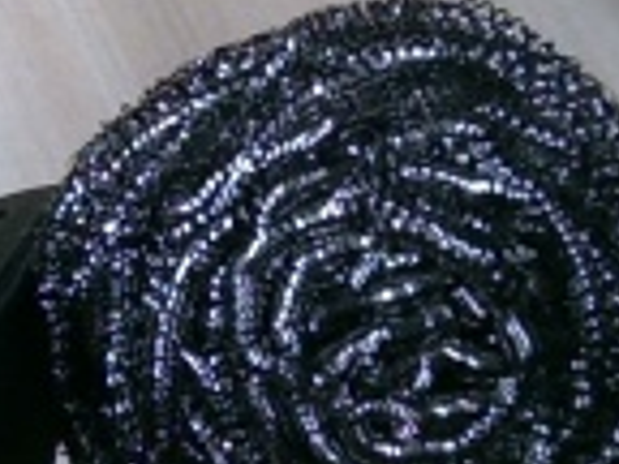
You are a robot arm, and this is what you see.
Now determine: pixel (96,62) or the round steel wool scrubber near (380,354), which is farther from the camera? pixel (96,62)
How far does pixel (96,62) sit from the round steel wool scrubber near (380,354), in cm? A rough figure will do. 10
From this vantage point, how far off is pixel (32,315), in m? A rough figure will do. 0.08
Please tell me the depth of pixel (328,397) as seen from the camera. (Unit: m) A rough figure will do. 0.08
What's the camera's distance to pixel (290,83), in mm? 76
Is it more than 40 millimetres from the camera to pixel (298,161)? Yes
